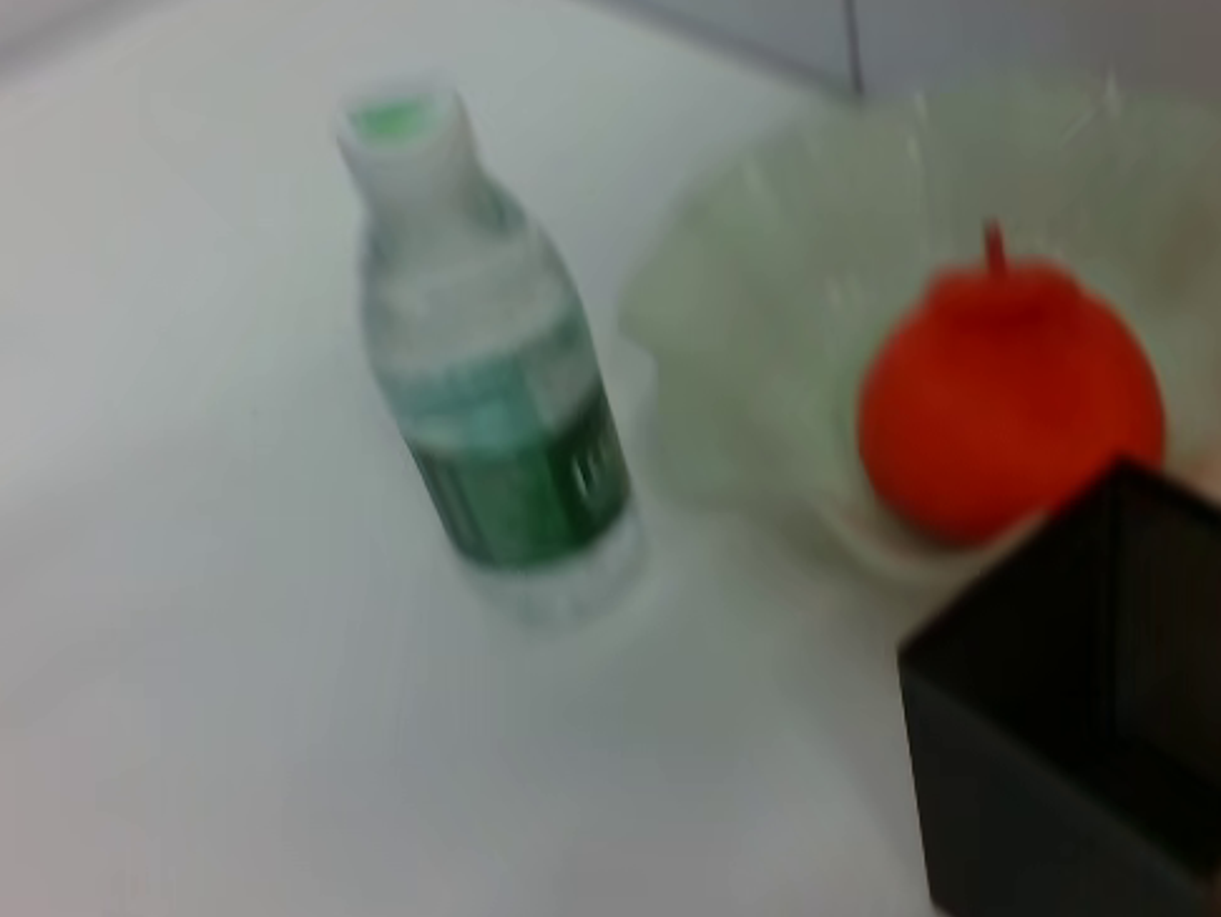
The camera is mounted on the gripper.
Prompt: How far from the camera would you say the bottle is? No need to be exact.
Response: Approximately 39 centimeters.

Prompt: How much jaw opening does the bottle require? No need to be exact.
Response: Approximately 6 centimeters.

